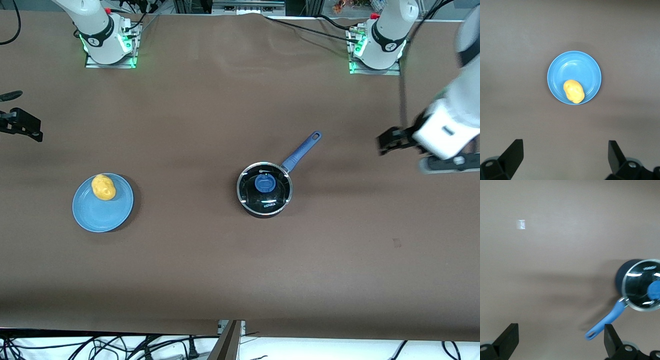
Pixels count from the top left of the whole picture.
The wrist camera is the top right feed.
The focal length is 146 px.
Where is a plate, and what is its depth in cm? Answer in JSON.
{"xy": [575, 65], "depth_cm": 54.5}
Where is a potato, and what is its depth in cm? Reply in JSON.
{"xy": [573, 91], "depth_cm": 52.4}
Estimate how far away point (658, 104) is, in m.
0.566
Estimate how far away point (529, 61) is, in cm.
55.2
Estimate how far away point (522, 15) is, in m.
0.525
